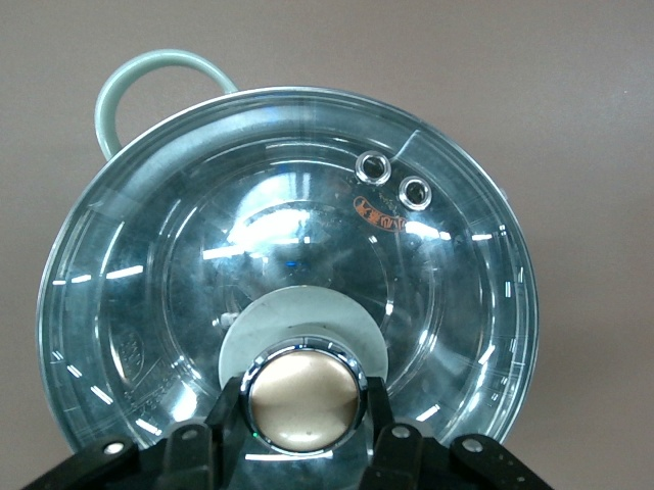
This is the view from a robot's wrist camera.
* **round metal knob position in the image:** (306, 400)
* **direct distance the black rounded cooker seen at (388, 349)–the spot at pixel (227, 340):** no black rounded cooker visible
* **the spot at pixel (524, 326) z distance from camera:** 20.4 centimetres
